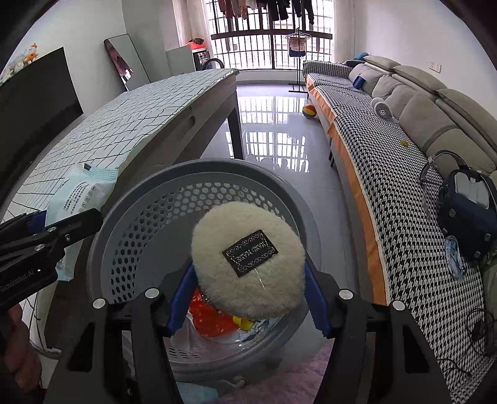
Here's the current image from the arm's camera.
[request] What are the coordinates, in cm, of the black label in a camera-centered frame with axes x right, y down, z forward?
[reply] (0.0, 2.5, 8.9)
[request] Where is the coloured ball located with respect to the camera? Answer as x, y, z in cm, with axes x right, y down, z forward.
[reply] (67.7, -112.3, 184.3)
